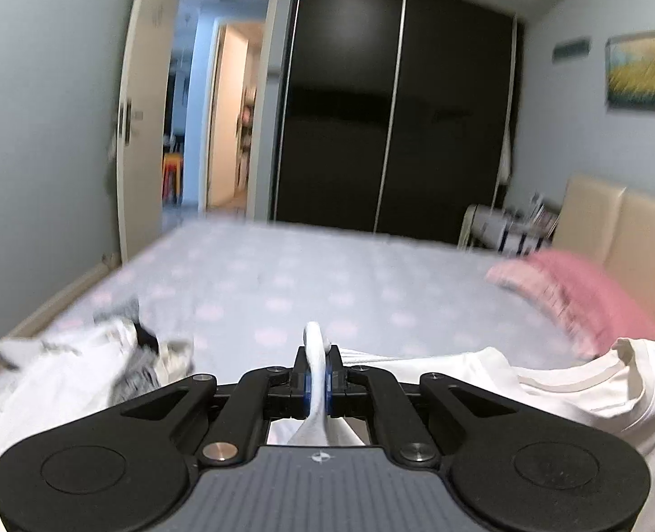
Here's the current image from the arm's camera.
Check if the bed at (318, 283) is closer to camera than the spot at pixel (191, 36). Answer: Yep.
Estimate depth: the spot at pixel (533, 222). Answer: Roughly 177 cm.
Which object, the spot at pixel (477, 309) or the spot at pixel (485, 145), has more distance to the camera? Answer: The spot at pixel (485, 145).
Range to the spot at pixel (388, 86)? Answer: Roughly 203 cm.
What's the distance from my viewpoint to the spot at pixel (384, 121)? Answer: Roughly 210 cm.
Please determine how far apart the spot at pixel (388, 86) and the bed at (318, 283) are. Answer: Roughly 169 cm.
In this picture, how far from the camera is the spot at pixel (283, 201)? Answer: Roughly 230 cm.
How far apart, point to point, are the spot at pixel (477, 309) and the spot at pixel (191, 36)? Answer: Roughly 394 cm.
